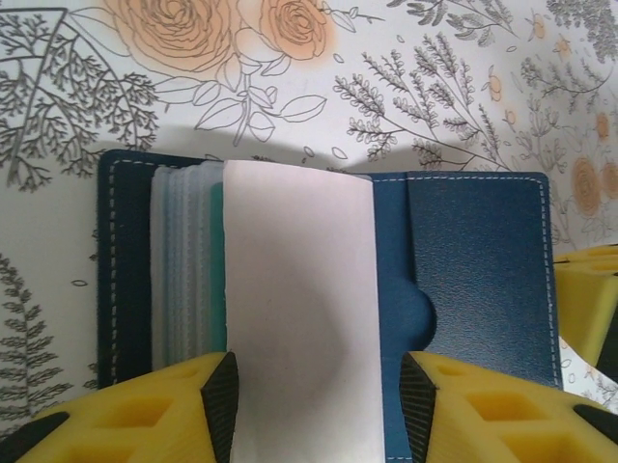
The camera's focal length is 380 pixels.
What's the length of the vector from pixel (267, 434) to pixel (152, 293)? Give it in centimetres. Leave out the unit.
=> 4.8
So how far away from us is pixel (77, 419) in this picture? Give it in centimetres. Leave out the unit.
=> 6.2
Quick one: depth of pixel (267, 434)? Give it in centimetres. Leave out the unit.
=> 9.6
